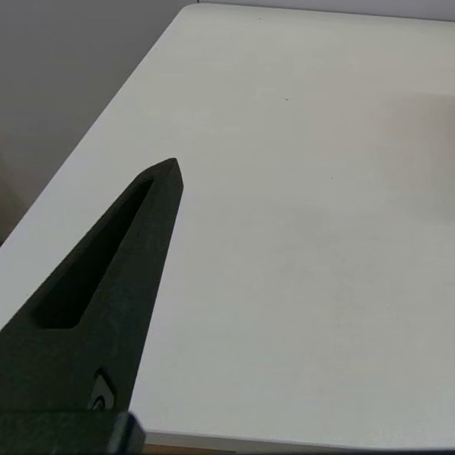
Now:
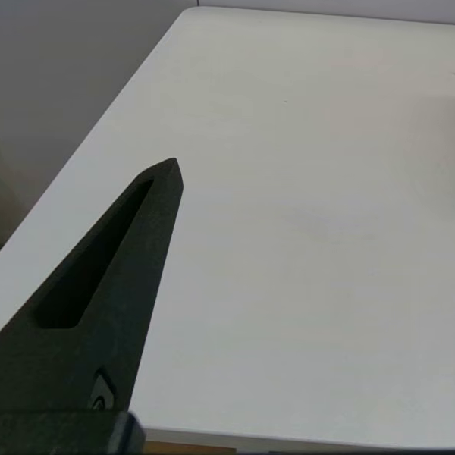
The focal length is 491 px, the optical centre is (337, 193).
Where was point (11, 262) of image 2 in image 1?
[10, 261]
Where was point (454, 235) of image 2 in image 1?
[450, 236]
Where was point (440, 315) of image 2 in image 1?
[435, 316]
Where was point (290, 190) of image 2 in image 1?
[288, 191]
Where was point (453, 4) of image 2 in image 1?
[453, 0]
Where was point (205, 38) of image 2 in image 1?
[204, 37]
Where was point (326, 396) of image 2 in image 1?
[322, 396]
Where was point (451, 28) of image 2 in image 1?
[449, 28]
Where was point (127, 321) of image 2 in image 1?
on the gripper
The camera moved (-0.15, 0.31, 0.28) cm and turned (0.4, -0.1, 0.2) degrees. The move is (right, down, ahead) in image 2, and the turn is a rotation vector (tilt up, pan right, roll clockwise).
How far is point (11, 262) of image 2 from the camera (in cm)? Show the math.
In image 1: (10, 261)
Lens distortion: small
Corrected for the turn = (10, 261) rotated by (-0.4, 0.1, -0.2) degrees = (11, 266)
Disparity in y = 266 - 262 = 4 px, too small to triangulate
Estimated depth ~ 33.3 cm
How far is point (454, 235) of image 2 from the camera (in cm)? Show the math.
In image 1: (450, 236)
Lens distortion: small
Corrected for the turn = (450, 236) rotated by (-0.4, 0.1, -0.2) degrees = (451, 239)
Disparity in y = 239 - 235 = 4 px, too small to triangulate
Estimated depth ~ 39.4 cm
